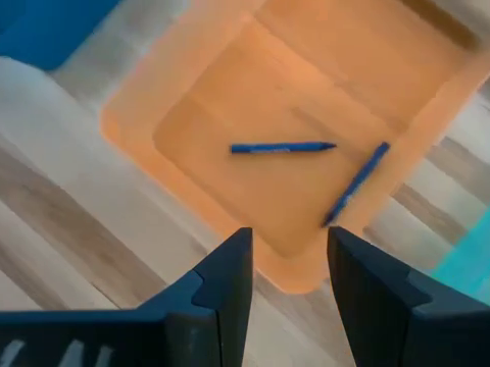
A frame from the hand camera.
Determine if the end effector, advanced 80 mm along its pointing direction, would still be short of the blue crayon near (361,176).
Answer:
yep
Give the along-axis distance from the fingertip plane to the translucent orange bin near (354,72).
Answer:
around 206 mm
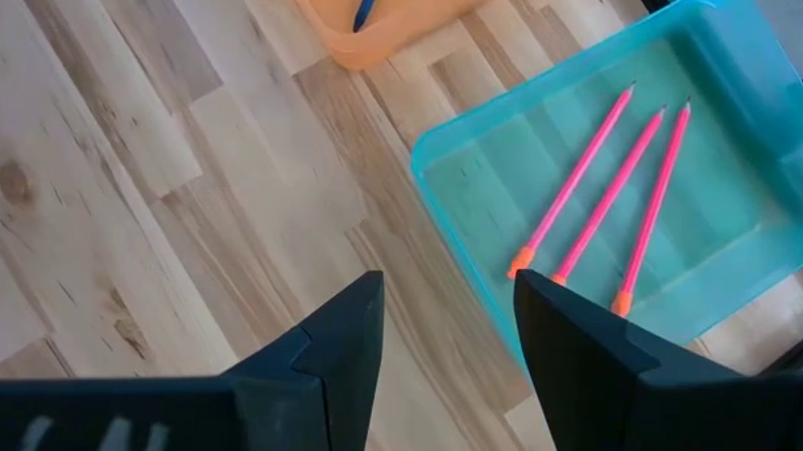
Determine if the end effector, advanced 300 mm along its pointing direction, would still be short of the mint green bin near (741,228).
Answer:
nope
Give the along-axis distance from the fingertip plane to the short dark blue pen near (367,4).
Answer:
around 258 mm
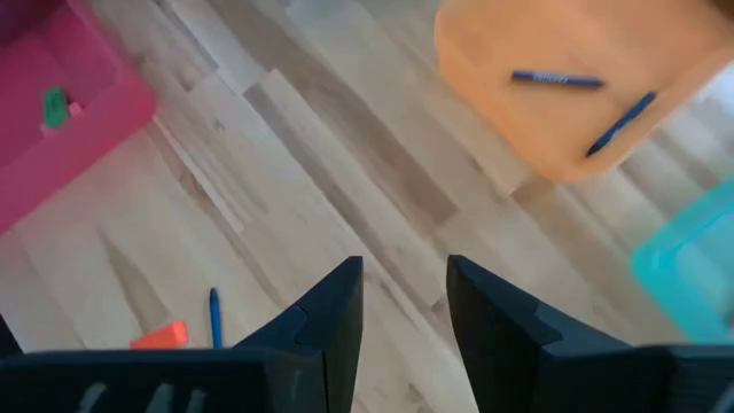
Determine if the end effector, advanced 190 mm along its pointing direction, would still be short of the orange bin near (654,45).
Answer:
yep
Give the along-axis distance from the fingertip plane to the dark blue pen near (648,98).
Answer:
around 264 mm
